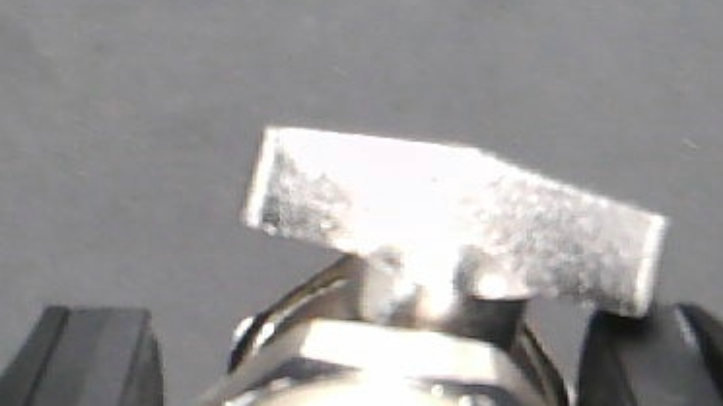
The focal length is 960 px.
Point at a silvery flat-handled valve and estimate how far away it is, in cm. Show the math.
Pixel: (449, 224)
Edge pixels: (245, 213), (658, 257)
Apparent size = √((658 - 245)² + (257 - 213)²) = 415 px
Physical size ≈ 4.5 cm
Distance from the camera = focal length · physical size / apparent size = 960 · 4.5 / 415 = 10.4 cm
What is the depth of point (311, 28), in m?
0.698
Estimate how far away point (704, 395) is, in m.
0.093
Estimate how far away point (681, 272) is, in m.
0.560
